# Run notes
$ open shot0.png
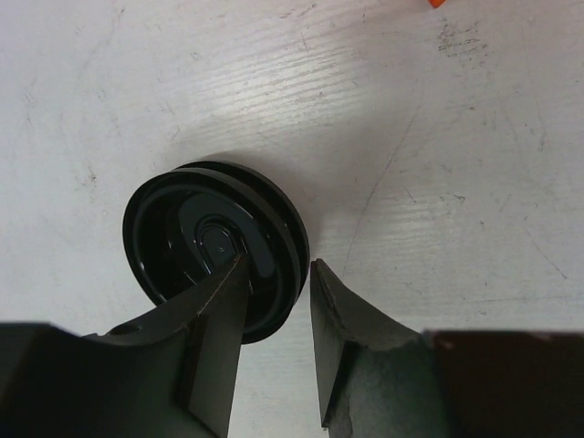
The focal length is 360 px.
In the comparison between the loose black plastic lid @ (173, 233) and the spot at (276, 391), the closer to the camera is the loose black plastic lid @ (173, 233).
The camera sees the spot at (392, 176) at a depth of 17 cm.
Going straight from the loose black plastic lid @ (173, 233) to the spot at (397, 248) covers 11 cm.
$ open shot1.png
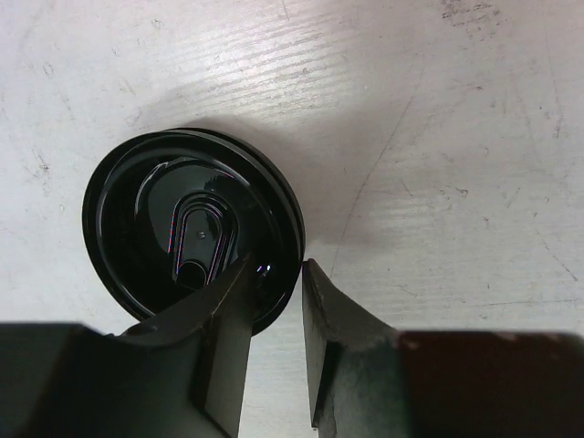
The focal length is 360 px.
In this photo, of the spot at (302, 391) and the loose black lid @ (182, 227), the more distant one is the spot at (302, 391).
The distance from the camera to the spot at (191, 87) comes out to 15 cm.
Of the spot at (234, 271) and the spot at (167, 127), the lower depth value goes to the spot at (234, 271).
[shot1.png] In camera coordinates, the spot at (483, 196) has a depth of 14 cm.
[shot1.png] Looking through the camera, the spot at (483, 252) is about 15 cm away.
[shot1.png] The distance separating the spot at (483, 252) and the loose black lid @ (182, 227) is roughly 13 cm.
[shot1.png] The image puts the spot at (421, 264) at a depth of 16 cm.
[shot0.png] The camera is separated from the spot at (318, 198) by 18 cm.
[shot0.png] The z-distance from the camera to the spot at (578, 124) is 14 cm.
